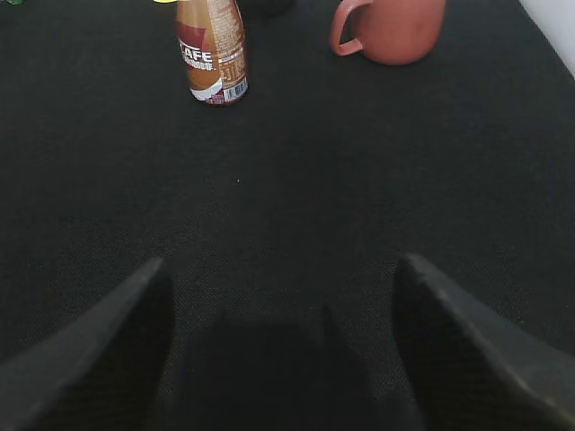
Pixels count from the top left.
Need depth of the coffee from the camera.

35.7 cm

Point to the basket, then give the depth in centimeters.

I don't see the basket anywhere in the frame.

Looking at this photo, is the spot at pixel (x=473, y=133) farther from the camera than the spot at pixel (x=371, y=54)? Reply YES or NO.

NO

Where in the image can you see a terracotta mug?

(x=395, y=27)

